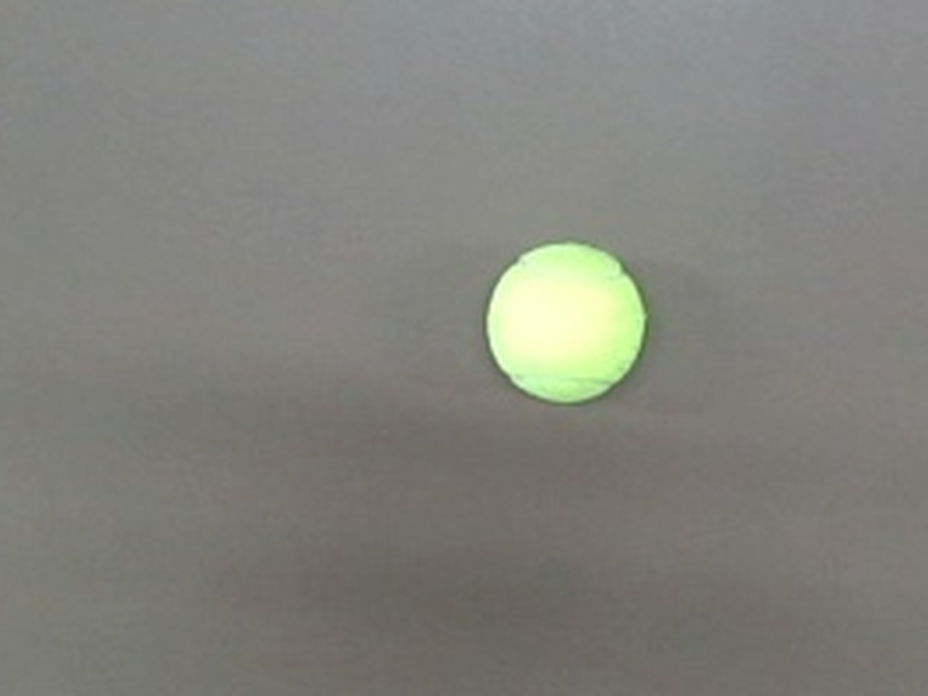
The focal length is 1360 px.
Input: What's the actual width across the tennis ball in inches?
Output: 2.5 inches, roughly.
